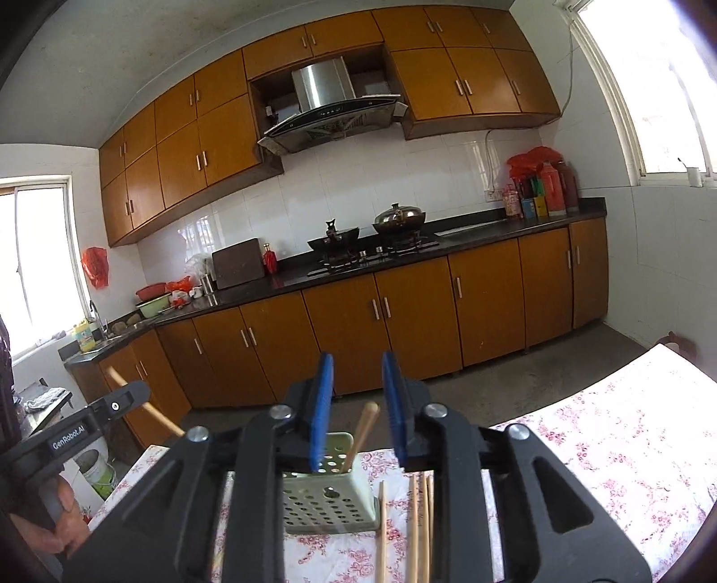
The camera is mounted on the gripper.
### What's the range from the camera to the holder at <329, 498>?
0.22 m

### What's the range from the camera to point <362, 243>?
1.68 m

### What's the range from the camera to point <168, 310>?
1.77 m

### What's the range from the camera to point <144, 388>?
0.15 m

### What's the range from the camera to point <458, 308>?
1.35 m

